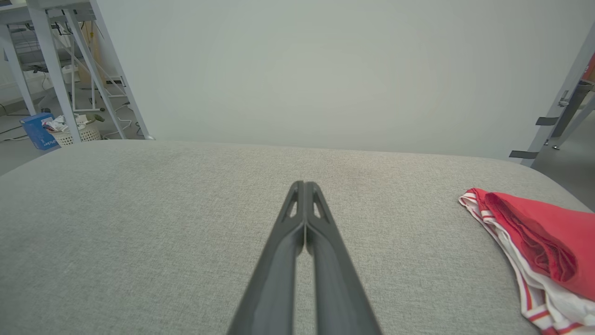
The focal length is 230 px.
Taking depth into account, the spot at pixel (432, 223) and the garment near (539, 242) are 0.10m apart.
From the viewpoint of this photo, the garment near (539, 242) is 0.21m away.
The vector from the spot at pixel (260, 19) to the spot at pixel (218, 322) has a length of 0.60m.
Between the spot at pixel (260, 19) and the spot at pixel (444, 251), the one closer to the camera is the spot at pixel (444, 251).
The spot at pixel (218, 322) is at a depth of 0.19m.
